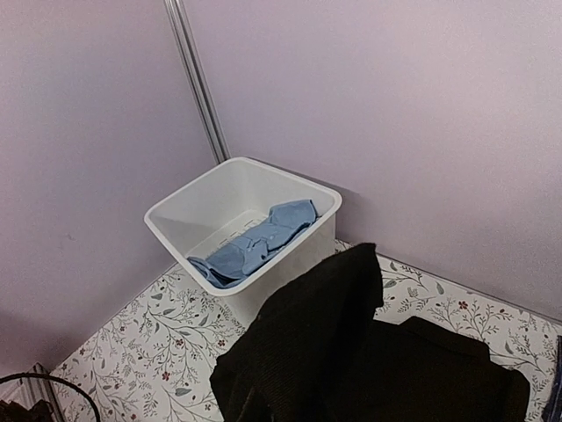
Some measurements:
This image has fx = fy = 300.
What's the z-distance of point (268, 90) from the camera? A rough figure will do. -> 22 in
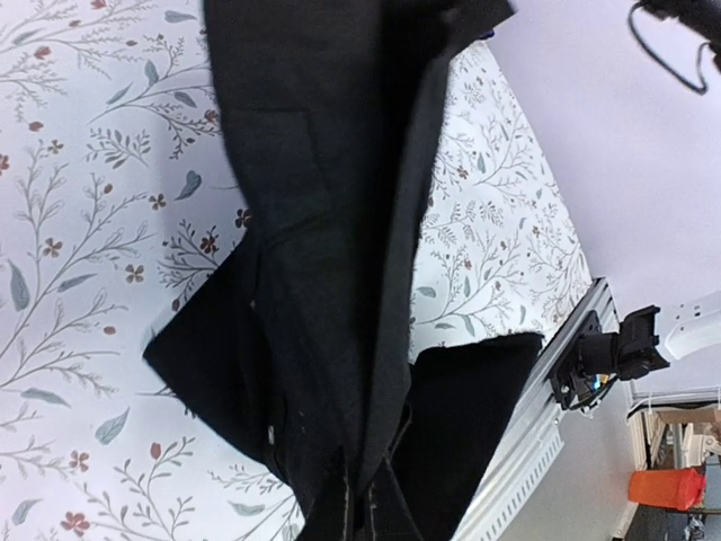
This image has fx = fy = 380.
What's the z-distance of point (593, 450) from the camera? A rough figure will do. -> 20 in
